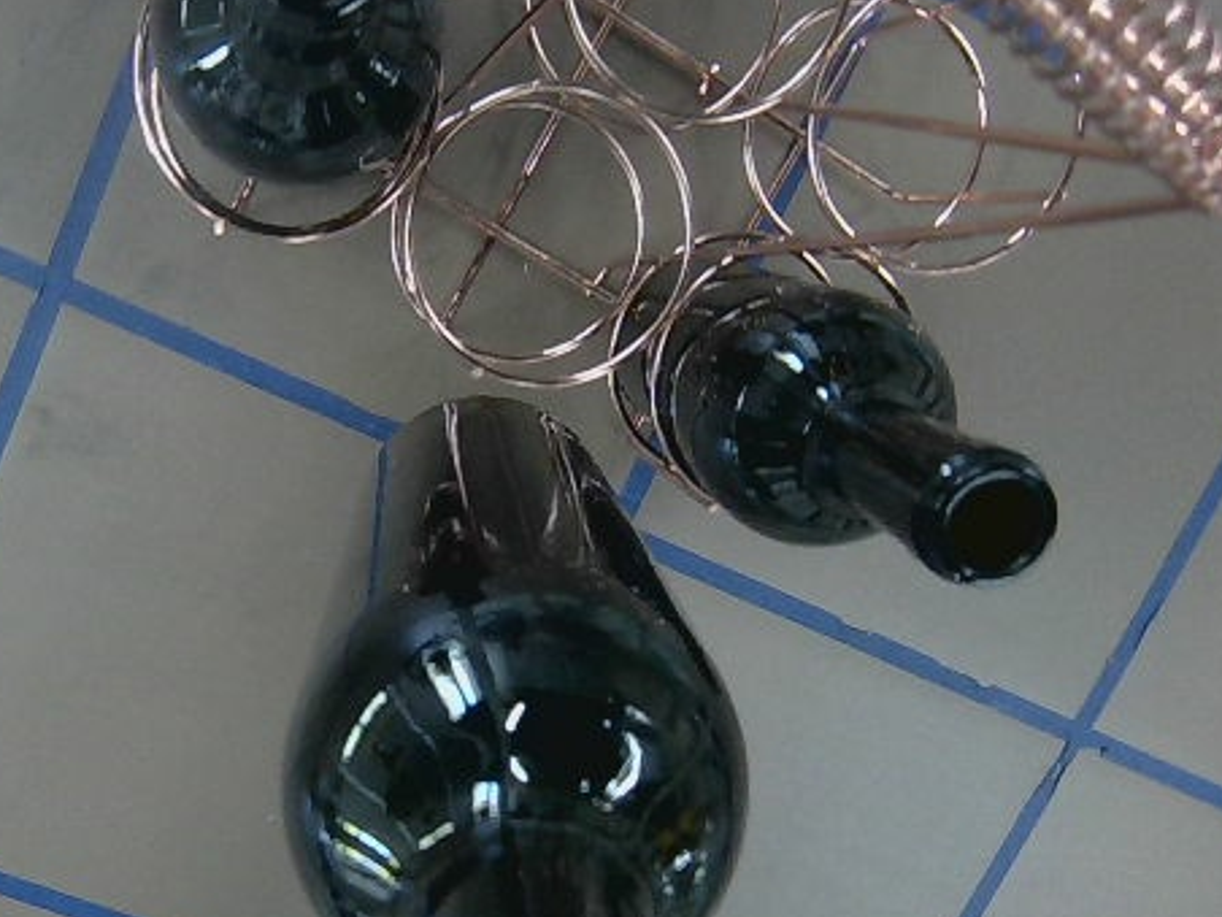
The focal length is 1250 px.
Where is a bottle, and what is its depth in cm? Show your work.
Pixel: (293, 101)
Edges: (152, 39), (436, 39)
Apparent span = 436 − 152 = 284 px
Physical span ≈ 6.8 cm
Distance from the camera = focal length × physical span ÷ apparent span = 1250 × 6.8 ÷ 284 = 29.9 cm
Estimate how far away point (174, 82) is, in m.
0.30
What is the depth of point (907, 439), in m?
0.28
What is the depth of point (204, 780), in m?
0.52
